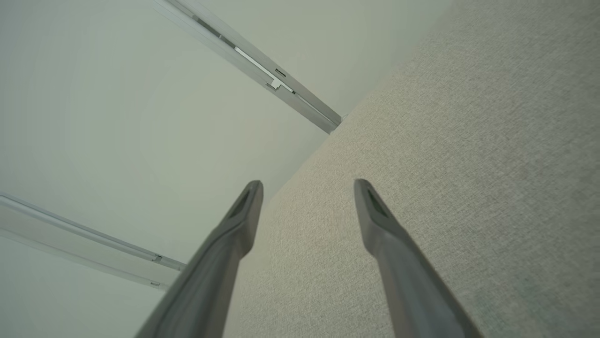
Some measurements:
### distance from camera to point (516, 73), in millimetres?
194 mm

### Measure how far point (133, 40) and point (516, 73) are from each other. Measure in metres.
0.585 m

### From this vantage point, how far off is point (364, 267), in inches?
8.6 in

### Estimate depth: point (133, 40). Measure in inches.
17.0 in

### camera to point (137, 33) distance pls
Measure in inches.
16.8 in

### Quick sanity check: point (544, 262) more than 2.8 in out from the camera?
yes

